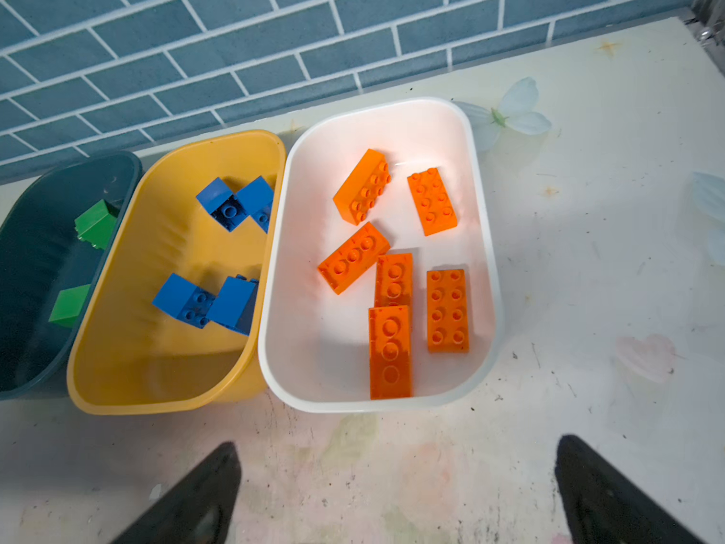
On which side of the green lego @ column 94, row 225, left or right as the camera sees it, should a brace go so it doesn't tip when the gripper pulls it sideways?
right
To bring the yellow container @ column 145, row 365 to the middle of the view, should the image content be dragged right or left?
right
